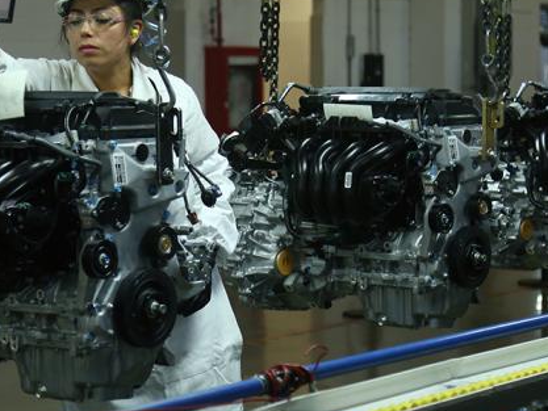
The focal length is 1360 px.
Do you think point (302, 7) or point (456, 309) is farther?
point (302, 7)

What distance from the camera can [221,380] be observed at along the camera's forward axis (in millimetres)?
4486

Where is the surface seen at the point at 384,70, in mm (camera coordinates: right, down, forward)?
(1394, -1709, 17120)

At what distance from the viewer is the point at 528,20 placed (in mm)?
18522

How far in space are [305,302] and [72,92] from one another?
9.45 feet

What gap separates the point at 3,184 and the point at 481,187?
11.0ft

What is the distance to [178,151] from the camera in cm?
451

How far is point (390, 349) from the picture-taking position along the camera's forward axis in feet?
13.0

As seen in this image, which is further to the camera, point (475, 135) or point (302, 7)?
point (302, 7)

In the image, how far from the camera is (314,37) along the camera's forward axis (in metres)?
16.4

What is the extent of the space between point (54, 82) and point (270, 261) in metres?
2.48

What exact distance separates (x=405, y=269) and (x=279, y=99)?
3.68 feet

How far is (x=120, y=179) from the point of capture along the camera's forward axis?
4442mm

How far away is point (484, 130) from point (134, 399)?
2803 mm

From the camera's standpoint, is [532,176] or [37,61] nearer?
[37,61]

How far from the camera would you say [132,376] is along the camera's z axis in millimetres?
4442

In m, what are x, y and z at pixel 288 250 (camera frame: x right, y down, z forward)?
(0.07, 0.23, 6.91)

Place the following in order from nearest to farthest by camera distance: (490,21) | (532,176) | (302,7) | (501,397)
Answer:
(501,397) → (490,21) → (532,176) → (302,7)

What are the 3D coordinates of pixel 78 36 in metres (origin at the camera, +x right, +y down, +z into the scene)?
(-0.64, -0.55, 4.41)

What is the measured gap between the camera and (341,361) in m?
3.78

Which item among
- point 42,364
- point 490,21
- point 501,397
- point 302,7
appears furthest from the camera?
point 302,7

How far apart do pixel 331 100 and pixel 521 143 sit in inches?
64.3

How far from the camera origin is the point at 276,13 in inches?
270
